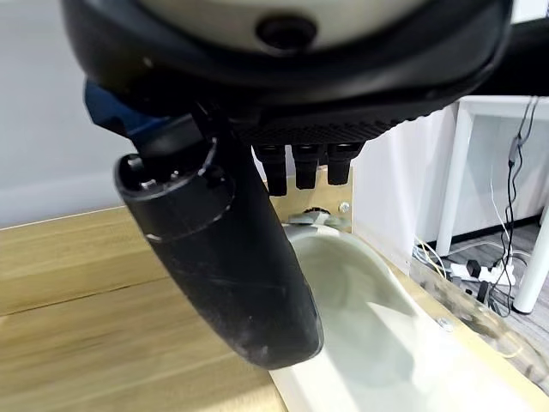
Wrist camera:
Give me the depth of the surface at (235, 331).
7.0 centimetres
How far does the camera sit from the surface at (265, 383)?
16.6 centimetres
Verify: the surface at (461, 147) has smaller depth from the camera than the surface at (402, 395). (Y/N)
N
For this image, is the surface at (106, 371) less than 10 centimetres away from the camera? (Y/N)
N
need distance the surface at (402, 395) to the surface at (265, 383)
8.0 centimetres
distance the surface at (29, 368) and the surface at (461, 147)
120.5 centimetres
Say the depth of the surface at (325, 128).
6.7 centimetres
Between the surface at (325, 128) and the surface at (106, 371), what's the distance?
23.7 centimetres
